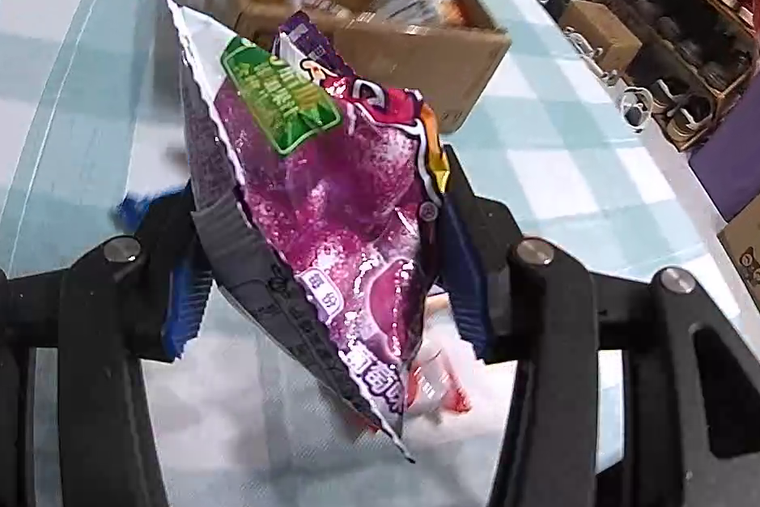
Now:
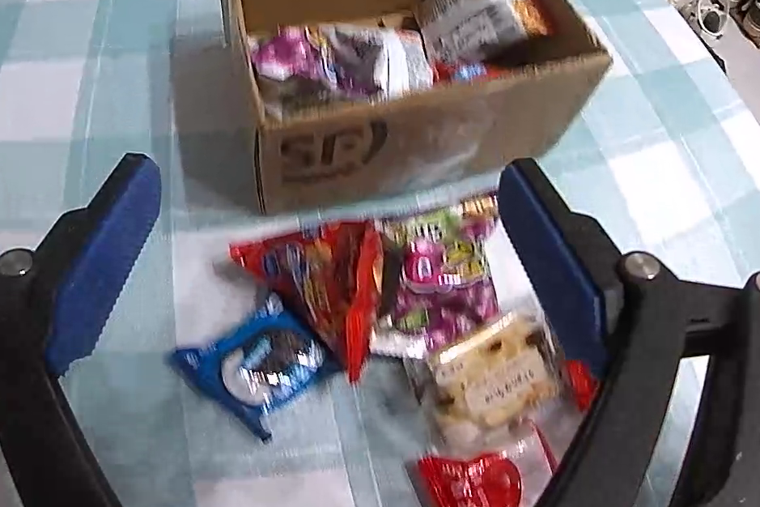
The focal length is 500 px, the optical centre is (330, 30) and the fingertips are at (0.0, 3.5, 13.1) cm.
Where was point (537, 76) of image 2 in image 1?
[450, 35]
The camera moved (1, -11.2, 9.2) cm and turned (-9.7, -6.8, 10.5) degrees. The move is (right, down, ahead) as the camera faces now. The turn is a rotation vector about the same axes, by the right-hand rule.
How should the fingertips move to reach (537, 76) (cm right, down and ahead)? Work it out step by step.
In image 1: (450, 35)
Lens distortion: small
Corrected for the turn = (450, 35) rotated by (9.7, 6.8, -10.5) degrees = (508, -80)
Shift in y = -80 - 76 = -156 px
Pixels from centre = -80 - 30 = -110 px
Depth = (focal length · move down - pixels from centre · move ahead) / shift = (500 · (-11.2) - (-110) · 9.2) / (-156) = (-5600 - (-1012)) / (-156) = -4588 / (-156) = 29.4 cm
Right of the camera ≈ 12.9 cm
Down from the camera ≈ 2.9 cm
Offset = (right, down, depth) - fingertips = (12.9, 2.9, 29.4) - (0.0, 3.5, 13.1) = (12.9, -0.6, 16.3) cm
Would the fingertips close on that exact spot? no
